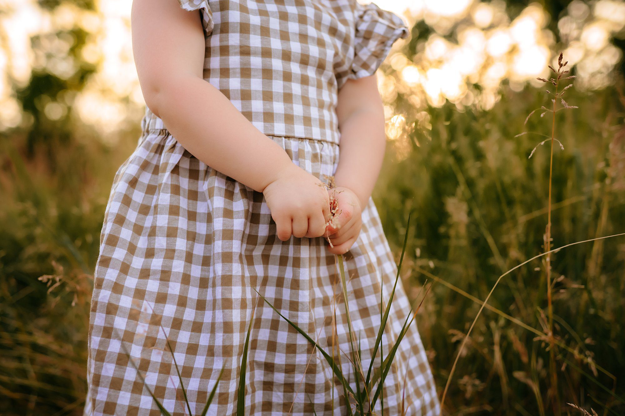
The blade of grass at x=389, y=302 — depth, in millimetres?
Roughly 353mm.

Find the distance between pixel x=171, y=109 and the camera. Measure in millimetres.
Looks like 392mm.

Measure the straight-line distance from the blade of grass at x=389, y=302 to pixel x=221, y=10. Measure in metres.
I get 0.31m.

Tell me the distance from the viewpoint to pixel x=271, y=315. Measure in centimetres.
43cm from the camera.

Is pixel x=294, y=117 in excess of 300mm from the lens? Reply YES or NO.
YES

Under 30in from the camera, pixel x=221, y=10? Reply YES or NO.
YES

